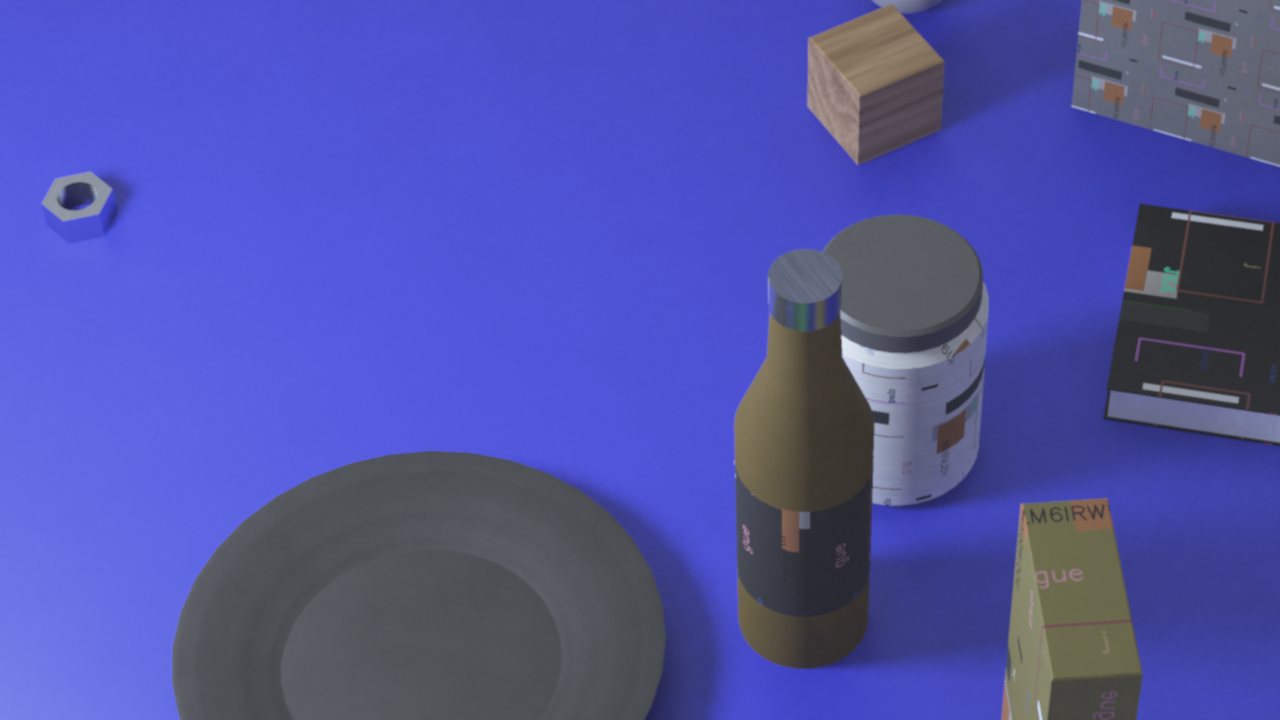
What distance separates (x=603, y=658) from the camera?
4.588 ft

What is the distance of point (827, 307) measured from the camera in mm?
1246

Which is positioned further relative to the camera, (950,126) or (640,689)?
(950,126)

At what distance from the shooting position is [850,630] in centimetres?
139.5

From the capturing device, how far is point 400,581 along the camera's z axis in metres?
1.44

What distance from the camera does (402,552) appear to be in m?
1.45

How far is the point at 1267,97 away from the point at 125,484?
605mm

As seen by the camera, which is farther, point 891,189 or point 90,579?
point 891,189

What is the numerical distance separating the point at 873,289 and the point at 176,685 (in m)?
0.36

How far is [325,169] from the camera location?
64.03 inches

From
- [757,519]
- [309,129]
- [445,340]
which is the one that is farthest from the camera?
[309,129]

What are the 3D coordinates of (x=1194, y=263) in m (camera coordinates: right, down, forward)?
(0.274, -0.048, 1.528)

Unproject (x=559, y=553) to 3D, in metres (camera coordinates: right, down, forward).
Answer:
(-0.038, 0.090, 1.439)

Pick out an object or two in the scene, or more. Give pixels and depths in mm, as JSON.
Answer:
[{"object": "cube", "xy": [875, 84], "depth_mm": 1580}, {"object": "nut", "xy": [75, 196], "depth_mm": 1610}]

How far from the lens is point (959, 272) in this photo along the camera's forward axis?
1393 mm

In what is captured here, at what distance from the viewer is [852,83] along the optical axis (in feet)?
5.19

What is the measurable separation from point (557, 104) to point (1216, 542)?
1.436 feet

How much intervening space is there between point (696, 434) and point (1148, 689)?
0.26m
